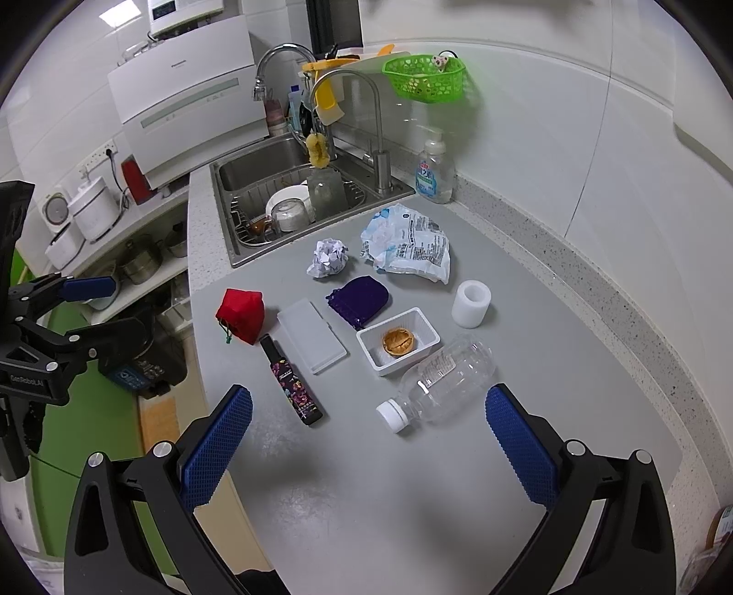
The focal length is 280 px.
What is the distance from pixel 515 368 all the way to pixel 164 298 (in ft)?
5.483

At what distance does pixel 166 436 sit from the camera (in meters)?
1.033

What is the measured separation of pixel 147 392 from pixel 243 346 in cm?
138.5

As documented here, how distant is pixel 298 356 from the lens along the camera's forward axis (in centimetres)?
33.6

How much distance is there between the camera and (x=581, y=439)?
0.234 meters

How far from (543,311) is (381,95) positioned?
606mm

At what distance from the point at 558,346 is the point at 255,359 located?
0.397 m

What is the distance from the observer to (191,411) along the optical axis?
1123 mm

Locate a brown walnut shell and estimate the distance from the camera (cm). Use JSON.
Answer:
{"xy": [397, 341], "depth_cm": 33.1}

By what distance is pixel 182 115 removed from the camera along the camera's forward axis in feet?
2.139

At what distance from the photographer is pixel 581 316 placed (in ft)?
1.097

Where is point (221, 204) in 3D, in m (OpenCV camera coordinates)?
(-0.377, -0.272, 0.607)

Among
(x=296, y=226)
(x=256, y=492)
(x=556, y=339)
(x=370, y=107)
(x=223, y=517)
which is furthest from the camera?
(x=223, y=517)

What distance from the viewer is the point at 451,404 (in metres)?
0.284

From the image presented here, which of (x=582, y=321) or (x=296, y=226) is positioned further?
(x=296, y=226)

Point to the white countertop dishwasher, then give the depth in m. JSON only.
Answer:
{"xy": [183, 105], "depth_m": 0.627}

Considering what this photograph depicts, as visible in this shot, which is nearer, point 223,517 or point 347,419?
point 347,419

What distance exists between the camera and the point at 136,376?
1.014 meters

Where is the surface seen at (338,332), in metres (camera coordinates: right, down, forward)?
(-0.039, 0.027, 0.354)
